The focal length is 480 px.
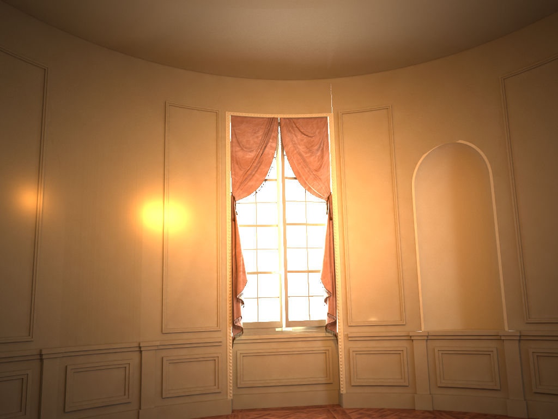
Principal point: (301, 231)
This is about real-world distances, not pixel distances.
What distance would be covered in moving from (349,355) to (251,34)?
3955 millimetres

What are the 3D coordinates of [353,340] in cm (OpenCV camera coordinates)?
(64, 134, 597)

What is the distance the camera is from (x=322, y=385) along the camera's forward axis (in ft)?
20.1

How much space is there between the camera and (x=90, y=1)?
15.8 feet

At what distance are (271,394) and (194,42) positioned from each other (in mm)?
4318

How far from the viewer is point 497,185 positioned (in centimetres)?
552

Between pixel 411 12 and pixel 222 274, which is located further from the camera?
pixel 222 274

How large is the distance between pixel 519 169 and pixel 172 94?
13.8 feet

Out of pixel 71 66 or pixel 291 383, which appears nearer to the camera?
pixel 71 66

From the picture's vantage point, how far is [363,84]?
6.45 meters

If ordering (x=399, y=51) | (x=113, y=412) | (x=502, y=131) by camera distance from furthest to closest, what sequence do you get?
1. (x=399, y=51)
2. (x=502, y=131)
3. (x=113, y=412)

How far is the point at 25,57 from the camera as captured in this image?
192 inches

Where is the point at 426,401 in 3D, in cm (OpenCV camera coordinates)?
(145, 196, 557)

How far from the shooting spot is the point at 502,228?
544cm

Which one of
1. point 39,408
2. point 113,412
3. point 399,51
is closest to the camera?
point 39,408

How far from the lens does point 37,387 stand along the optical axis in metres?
4.62

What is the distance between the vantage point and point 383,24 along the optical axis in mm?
5350

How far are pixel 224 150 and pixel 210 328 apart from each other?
2245mm

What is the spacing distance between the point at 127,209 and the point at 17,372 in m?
1.99

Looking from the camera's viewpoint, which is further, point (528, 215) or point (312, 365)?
point (312, 365)

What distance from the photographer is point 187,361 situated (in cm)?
562

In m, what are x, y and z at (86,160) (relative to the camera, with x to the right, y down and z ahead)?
(-2.35, -0.78, 5.29)

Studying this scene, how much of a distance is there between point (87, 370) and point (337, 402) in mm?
2967
